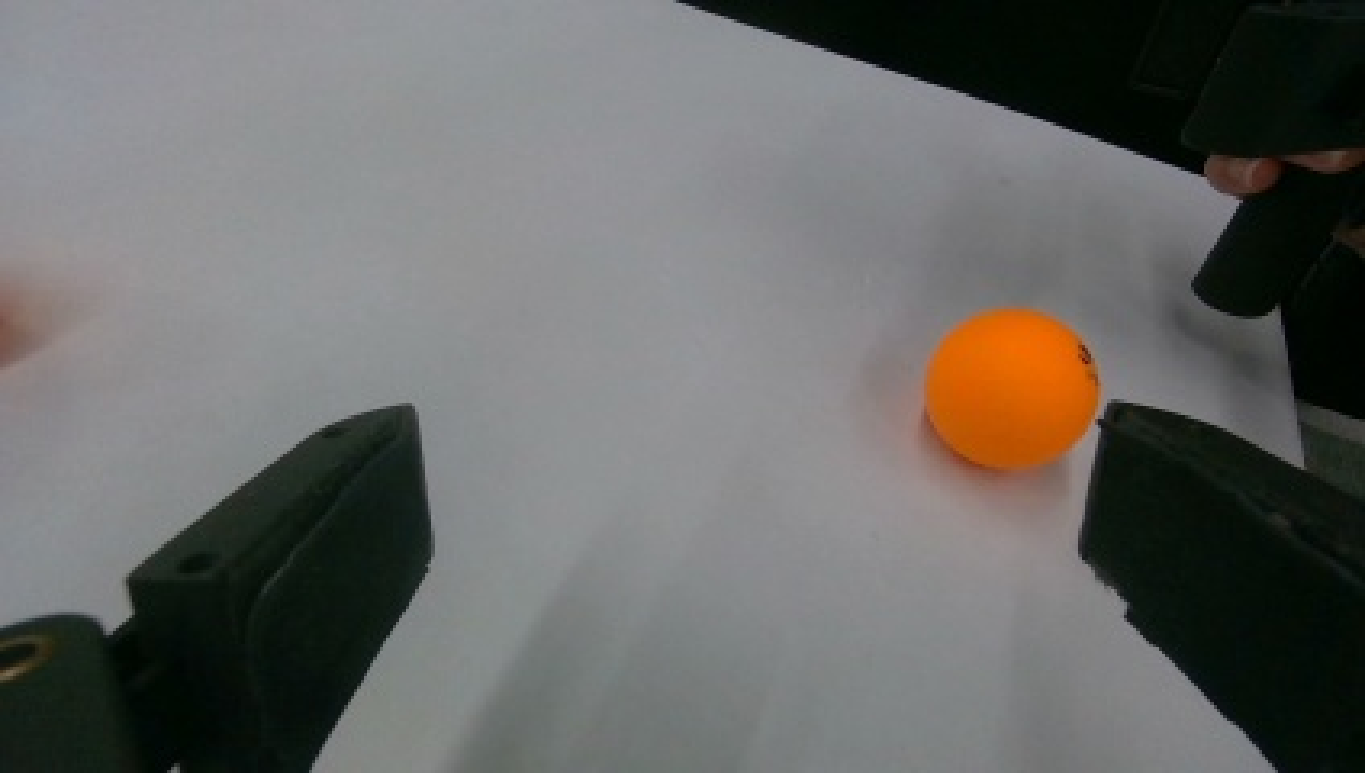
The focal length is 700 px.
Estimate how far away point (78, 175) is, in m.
0.214
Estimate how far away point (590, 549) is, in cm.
15.2
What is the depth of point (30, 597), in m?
0.127
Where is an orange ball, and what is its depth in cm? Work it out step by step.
Position in the image: (1012, 381)
Endpoints: (1014, 310), (1014, 468)
Span in pixels = 468 - 310 = 158 px
Physical span ~ 3.8 cm
Distance from the camera = focal length * physical span / span in pixels = 700 * 3.8 / 158 = 16.8 cm
